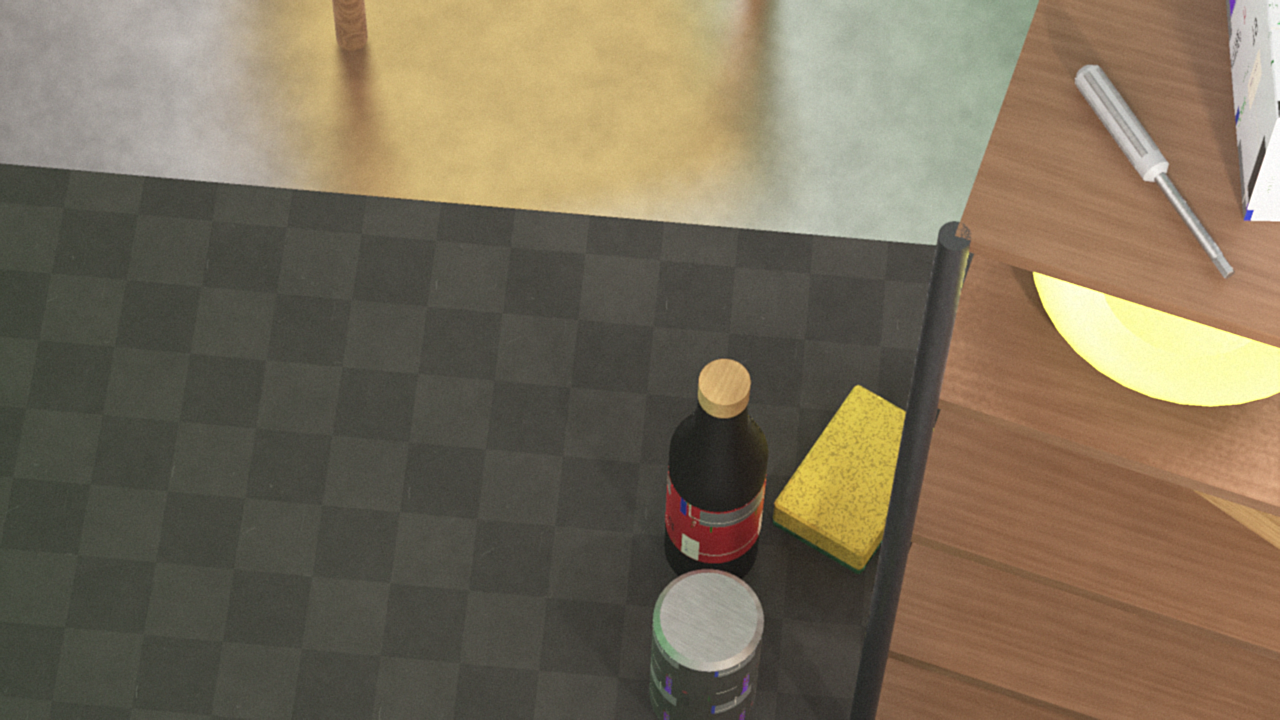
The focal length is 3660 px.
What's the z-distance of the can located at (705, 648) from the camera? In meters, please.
2.17 m
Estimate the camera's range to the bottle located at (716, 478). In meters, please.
2.18 m
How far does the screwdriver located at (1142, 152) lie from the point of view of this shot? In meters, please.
1.69 m
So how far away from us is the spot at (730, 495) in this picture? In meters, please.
2.19 m
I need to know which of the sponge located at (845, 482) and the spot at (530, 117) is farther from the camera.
The spot at (530, 117)
